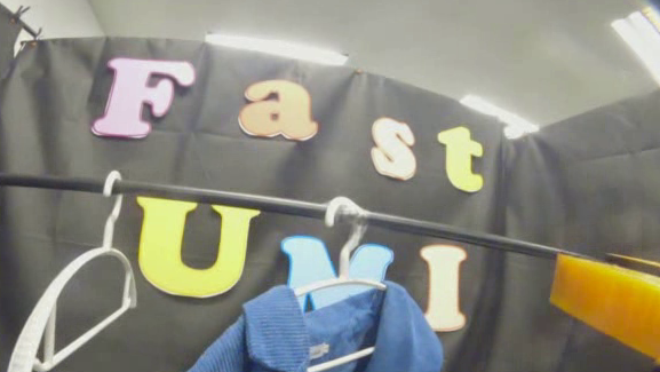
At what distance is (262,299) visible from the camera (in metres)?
0.290

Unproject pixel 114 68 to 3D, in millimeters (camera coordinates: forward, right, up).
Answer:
(973, -632, 468)

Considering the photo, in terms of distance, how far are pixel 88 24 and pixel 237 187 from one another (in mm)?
2098

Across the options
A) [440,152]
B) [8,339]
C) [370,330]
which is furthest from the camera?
[440,152]

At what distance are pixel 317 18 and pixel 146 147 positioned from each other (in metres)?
2.009

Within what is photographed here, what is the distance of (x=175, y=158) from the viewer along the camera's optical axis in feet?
3.170

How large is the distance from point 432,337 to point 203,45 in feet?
3.849

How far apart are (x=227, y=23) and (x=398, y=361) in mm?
2786

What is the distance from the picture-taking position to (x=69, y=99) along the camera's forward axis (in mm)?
877

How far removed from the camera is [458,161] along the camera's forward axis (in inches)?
50.98

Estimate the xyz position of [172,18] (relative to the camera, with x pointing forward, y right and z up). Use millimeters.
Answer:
(2374, -1039, 1530)

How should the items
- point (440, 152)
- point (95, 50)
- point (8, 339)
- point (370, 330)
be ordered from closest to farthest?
1. point (370, 330)
2. point (8, 339)
3. point (95, 50)
4. point (440, 152)

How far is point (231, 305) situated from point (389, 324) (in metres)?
0.565

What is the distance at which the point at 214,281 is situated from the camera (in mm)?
866

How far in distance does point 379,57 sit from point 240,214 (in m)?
2.318

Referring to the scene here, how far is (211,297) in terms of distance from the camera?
846 millimetres

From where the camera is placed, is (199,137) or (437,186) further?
(437,186)

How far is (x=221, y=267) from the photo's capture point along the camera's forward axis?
88.8 centimetres

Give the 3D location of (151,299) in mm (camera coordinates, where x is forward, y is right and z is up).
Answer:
(779, -434, -316)

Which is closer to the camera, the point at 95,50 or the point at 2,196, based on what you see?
the point at 2,196

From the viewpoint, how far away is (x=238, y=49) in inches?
46.31

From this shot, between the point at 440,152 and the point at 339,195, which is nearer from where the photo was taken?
the point at 339,195

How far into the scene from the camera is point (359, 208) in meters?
0.415
